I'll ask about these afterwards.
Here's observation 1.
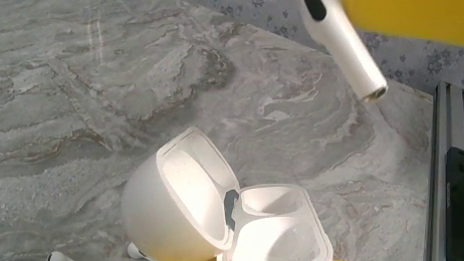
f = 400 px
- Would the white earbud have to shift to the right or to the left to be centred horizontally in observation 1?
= left
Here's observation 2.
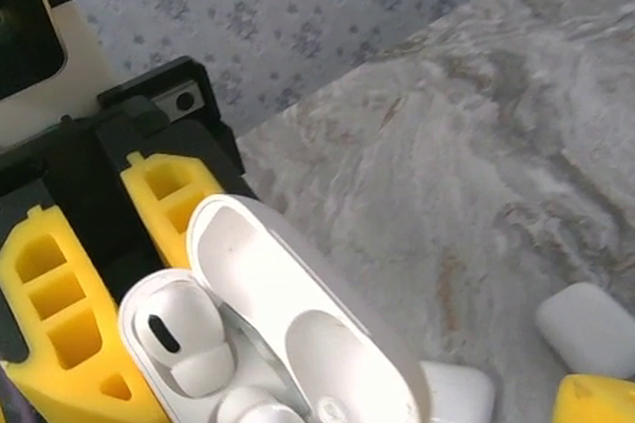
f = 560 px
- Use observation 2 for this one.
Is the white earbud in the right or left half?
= left
